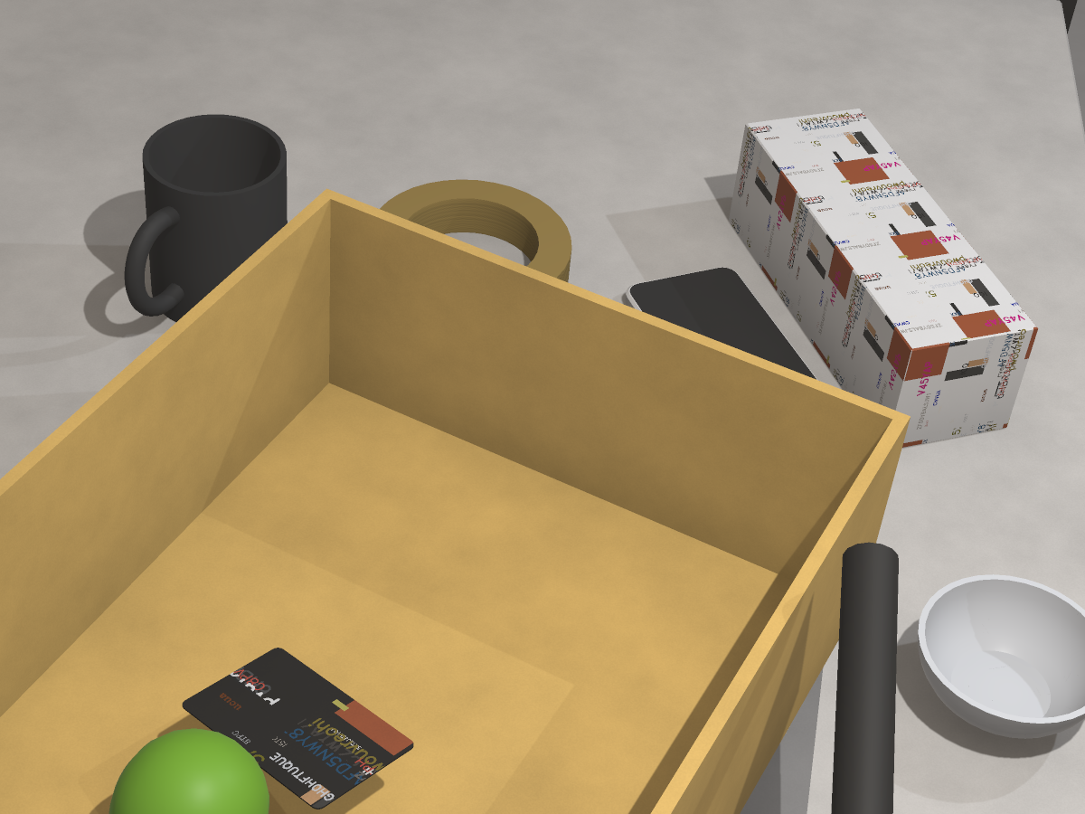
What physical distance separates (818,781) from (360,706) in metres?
0.202

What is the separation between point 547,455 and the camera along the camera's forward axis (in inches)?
38.12

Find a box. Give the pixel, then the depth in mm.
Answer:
[880, 275], 1012 mm

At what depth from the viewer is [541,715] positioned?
863mm

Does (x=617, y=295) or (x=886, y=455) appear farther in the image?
(x=617, y=295)

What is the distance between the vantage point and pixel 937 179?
1205 millimetres

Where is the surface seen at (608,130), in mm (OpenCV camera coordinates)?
(41, -171, 1217)

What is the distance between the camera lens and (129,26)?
1.264m

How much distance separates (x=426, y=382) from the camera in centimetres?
98.0

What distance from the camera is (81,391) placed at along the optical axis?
3.286ft

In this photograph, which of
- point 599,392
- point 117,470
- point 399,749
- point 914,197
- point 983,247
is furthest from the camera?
point 983,247

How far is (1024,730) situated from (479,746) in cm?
23.6

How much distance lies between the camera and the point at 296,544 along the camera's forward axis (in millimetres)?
928

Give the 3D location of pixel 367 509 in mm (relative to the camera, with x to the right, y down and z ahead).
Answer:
(-85, 50, 949)

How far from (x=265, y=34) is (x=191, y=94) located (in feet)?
0.276

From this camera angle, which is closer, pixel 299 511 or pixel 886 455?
pixel 886 455

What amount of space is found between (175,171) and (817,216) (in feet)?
1.128

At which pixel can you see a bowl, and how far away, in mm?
[1005, 655], 910 mm

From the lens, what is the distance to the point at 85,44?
1244 mm
